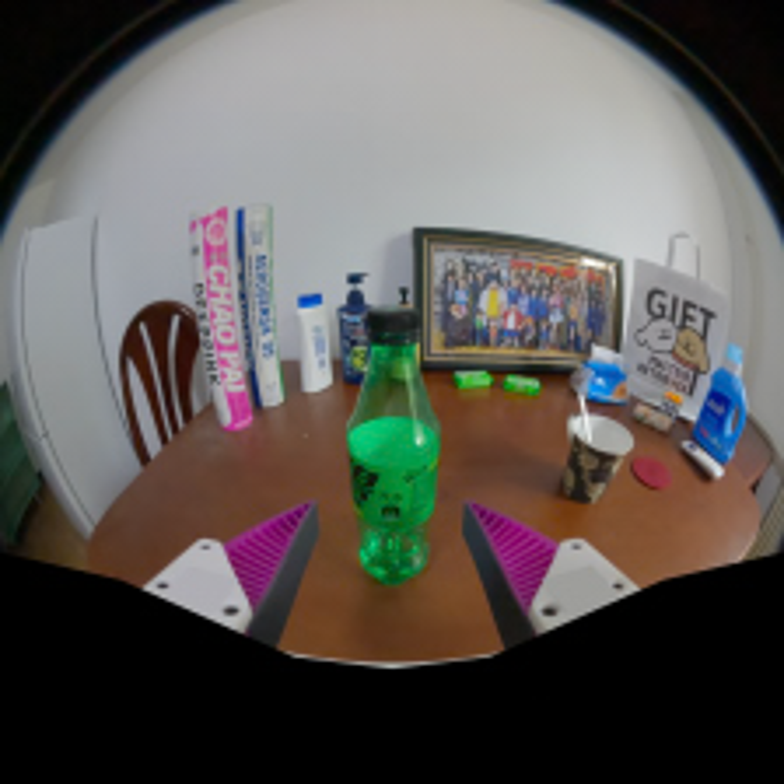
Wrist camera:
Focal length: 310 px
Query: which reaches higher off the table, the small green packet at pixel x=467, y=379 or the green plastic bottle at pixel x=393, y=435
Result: It's the green plastic bottle.
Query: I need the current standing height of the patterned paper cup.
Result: It's 9.0 centimetres tall.
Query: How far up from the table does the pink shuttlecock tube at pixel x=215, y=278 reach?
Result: I'd say 36.3 centimetres.
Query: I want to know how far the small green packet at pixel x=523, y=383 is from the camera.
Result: Around 63.8 centimetres.
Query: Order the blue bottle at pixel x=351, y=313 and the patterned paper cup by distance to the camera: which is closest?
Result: Going with the patterned paper cup.
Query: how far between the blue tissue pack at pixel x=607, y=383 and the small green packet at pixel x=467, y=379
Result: It's about 34.1 centimetres.
